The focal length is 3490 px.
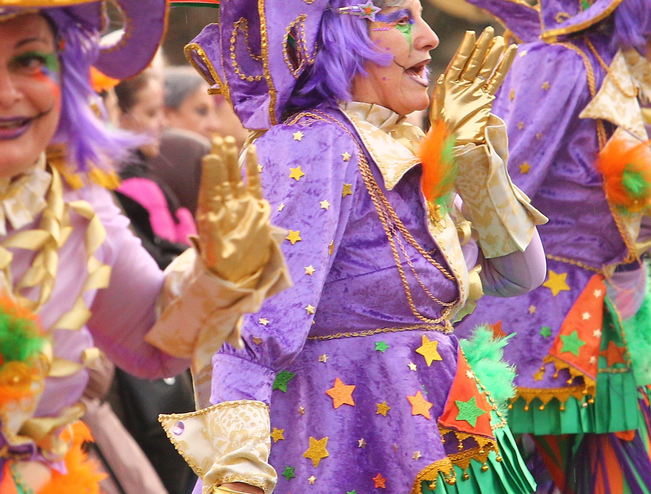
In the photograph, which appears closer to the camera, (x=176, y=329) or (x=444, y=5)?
(x=176, y=329)

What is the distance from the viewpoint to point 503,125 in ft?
26.6

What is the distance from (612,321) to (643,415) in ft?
0.89

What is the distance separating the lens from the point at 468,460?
25.0ft

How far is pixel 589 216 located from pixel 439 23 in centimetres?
2664

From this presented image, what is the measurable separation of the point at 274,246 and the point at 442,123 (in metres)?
1.86

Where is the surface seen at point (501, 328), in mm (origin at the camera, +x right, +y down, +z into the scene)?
(479, 223, 9528)

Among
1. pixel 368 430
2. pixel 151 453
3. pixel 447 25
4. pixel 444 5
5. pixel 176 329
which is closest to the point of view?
pixel 176 329

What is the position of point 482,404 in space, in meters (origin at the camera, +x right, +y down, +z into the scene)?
(0.35, 0.35, 7.76)

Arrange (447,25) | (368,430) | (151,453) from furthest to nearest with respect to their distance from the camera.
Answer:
1. (447,25)
2. (151,453)
3. (368,430)

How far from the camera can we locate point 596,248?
31.3 ft

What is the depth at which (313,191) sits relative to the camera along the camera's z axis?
744cm

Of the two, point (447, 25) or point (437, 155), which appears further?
point (447, 25)

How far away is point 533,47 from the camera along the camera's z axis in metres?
9.94

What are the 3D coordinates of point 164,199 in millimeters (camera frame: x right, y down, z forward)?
(-514, -152, 11153)

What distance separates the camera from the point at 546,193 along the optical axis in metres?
9.55

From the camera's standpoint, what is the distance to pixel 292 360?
24.7ft

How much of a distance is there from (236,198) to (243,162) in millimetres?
812

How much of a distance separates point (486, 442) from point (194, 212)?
4763mm

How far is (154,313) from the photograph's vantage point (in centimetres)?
645

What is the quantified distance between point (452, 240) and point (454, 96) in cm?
34

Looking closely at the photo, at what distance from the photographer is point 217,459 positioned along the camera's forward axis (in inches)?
272
